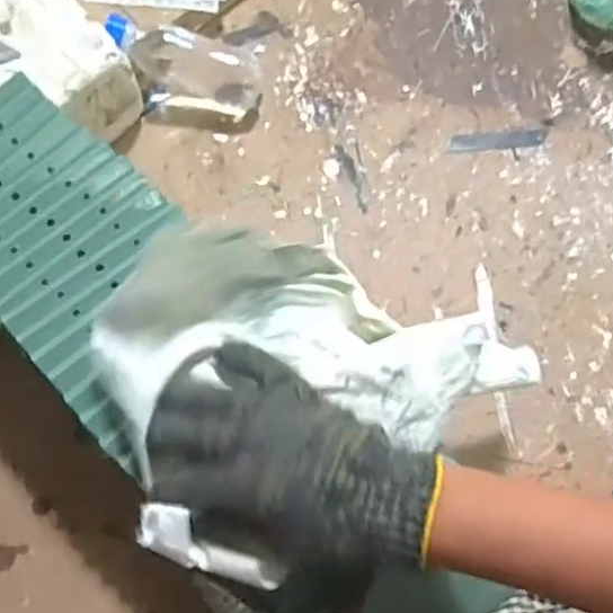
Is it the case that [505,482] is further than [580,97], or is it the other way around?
[580,97]

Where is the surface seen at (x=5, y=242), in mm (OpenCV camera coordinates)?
(-212, -44, 514)

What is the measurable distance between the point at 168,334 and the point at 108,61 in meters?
0.282

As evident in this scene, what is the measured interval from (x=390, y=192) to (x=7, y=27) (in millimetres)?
357

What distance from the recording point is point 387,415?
0.450m

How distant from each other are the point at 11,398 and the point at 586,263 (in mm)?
520

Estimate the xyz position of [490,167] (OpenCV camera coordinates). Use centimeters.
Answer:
(17.9, -13.2, 69.9)

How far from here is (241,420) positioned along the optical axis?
41.3 centimetres

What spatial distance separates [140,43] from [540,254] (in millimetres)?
415

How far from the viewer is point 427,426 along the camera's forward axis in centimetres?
44.9

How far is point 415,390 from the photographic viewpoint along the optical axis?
45.1 cm

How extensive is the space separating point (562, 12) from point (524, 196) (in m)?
0.235

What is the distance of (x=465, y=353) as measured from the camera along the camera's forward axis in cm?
45.6

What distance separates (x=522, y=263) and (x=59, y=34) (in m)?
0.445

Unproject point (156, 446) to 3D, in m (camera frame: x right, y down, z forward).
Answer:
(-0.091, 0.087, 0.438)

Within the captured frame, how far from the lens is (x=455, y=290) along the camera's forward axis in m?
0.647

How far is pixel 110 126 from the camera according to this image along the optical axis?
66.0cm

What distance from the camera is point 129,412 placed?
0.441m

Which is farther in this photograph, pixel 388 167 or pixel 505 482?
pixel 388 167

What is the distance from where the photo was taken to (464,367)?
457 millimetres
